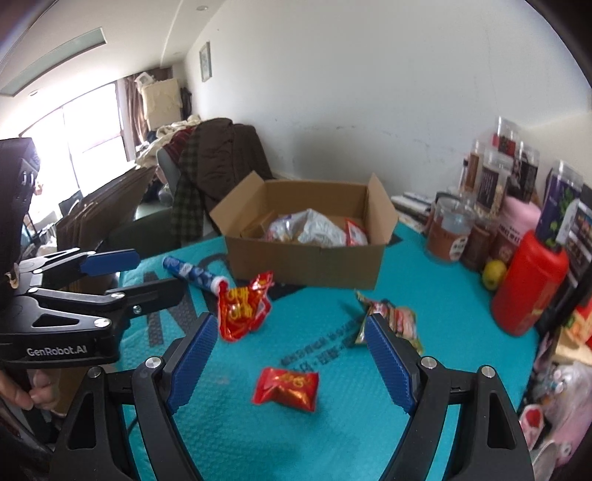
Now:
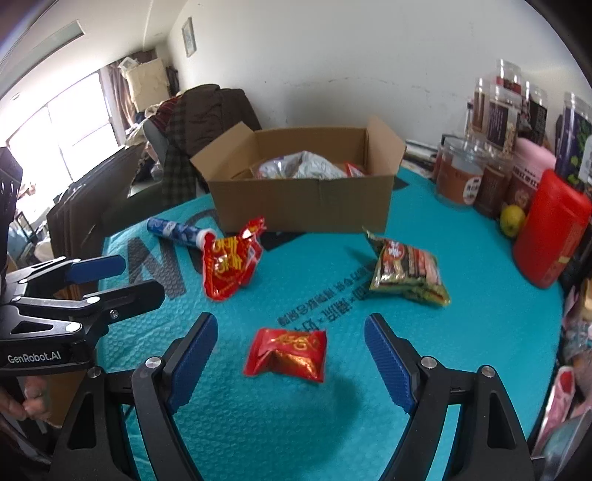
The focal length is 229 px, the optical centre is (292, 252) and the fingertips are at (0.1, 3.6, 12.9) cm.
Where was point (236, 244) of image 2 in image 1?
[247, 295]
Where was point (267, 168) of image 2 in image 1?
[277, 227]
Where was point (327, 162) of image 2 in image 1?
[329, 223]
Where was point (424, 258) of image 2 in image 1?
[403, 317]
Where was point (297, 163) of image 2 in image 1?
[303, 221]
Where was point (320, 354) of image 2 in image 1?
[313, 390]
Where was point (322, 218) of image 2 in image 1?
[321, 276]
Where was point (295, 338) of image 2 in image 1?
[294, 377]
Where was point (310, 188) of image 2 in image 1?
[313, 253]
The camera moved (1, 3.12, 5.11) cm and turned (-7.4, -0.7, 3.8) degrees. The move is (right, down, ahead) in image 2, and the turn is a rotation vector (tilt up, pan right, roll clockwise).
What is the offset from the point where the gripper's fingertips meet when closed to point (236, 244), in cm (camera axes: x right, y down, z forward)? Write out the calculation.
Same point in image 1: (247, 295)
Lens distortion: small
Without the rotation = (247, 295) rotated by (7.4, 0.7, -3.8) degrees = (253, 268)
Parallax in y = 268 - 244 = 24 px
Pixels from centre = 268 - 252 = 16 px
Depth = (focal length * move down - pixels from centre * move ahead) / parallax = (229 * 3.12 - 16 * 5.11) / 24 = (714.48 - 81.76) / 24 = 632.72 / 24 = 26.4 cm
Right of the camera ~ -6.6 cm
Down from the camera ~ -0.9 cm
Offset = (right, down, depth) - fingertips = (-6.6, -0.9, 26.4) - (0.1, 3.6, 12.9) = (-6.7, -4.5, 13.5) cm
Would closing now pinch that exact spot? no
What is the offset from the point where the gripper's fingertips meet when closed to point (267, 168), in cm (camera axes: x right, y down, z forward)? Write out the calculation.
Same point in image 1: (277, 227)
Lens distortion: too large to triangulate
Depth ~ 28.9 cm
Right of the camera ~ -3.3 cm
Down from the camera ~ -11.3 cm
Offset = (right, down, depth) - fingertips = (-3.3, -11.3, 28.9) - (0.1, 3.6, 12.9) = (-3.4, -14.9, 16.0) cm
Would closing now pinch that exact spot? no
